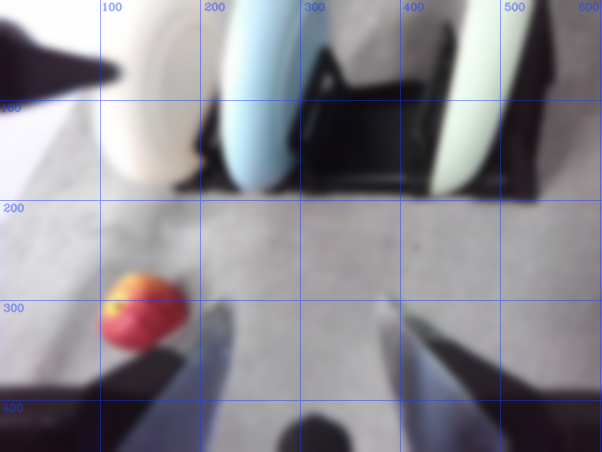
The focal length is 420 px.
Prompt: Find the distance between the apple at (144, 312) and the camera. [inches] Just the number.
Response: 15.0

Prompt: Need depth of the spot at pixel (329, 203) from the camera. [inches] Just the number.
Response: 15.6

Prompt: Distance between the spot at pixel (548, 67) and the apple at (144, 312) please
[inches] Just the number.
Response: 15.2

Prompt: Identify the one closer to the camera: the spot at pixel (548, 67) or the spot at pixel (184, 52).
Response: spot at pixel (548, 67)

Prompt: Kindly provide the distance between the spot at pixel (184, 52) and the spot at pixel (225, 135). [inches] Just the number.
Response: 6.1

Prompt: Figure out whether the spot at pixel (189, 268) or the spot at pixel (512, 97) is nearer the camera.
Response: spot at pixel (512, 97)

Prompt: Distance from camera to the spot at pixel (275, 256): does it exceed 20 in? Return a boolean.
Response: false

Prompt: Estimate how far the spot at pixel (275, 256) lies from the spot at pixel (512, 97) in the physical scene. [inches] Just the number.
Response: 9.4

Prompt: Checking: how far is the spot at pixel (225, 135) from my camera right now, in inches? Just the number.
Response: 11.3

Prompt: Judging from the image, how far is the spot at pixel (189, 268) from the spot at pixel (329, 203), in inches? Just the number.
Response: 6.8

